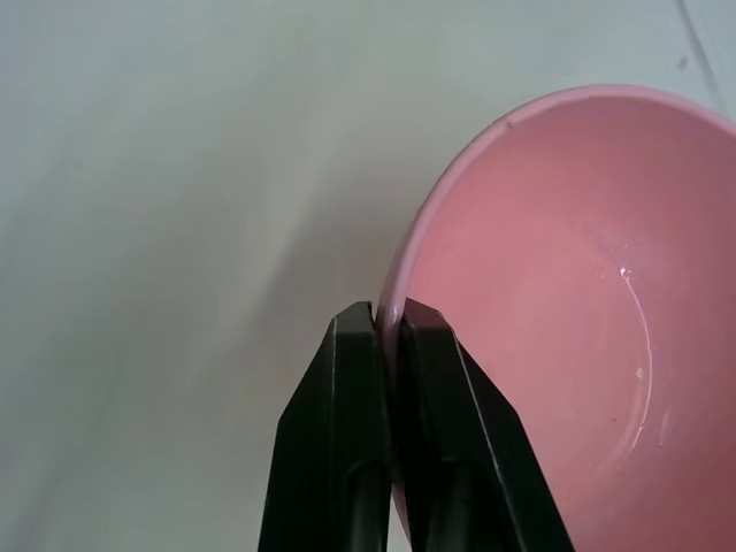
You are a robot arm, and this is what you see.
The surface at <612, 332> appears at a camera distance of 14.7 centimetres.
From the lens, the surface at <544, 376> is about 14.1 centimetres away.
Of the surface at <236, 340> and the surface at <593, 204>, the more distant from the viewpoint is the surface at <236, 340>.
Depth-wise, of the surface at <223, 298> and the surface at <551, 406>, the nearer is the surface at <551, 406>.
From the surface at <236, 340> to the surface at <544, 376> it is 10.6 centimetres.
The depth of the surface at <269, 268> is 17.6 centimetres.
